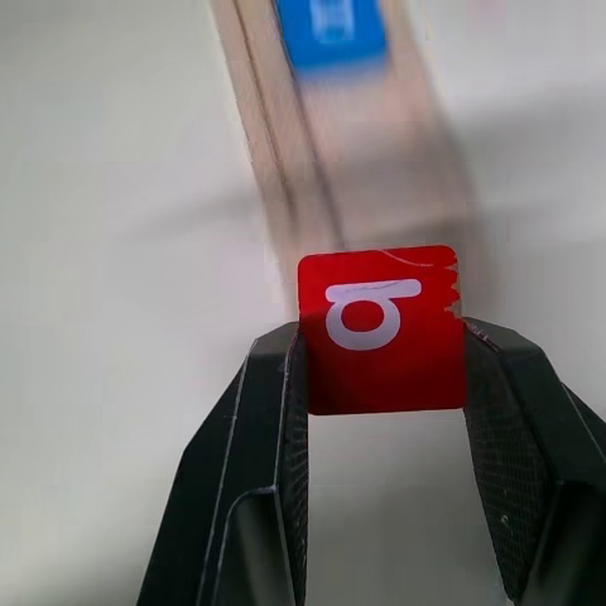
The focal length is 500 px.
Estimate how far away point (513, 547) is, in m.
0.07
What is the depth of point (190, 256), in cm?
15.2
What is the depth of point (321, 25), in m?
0.16
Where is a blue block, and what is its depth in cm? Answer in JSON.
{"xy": [326, 32], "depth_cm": 15.8}
